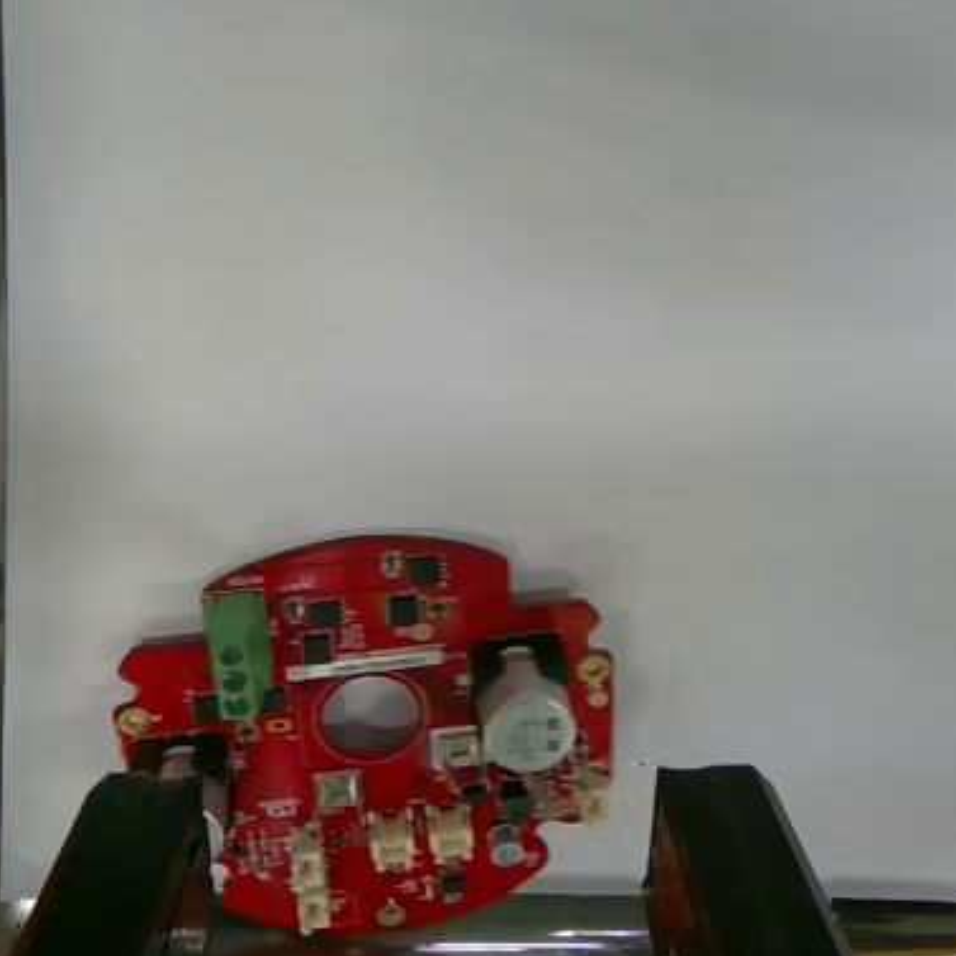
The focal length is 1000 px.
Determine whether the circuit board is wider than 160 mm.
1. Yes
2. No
2. No
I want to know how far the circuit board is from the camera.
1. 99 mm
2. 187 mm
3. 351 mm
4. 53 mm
2. 187 mm
